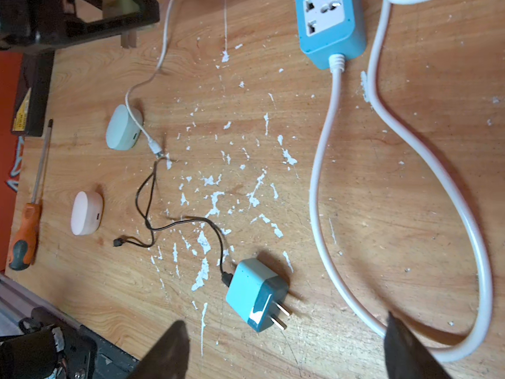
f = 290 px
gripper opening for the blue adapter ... 0.052 meters
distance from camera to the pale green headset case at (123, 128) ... 0.392 meters
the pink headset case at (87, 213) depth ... 0.419 meters
